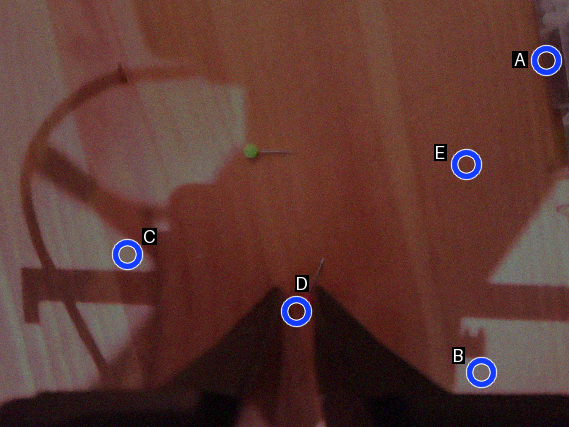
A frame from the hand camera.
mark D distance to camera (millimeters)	135
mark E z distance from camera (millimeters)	124
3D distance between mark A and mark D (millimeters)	97
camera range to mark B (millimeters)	133
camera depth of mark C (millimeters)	138
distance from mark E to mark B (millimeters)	61
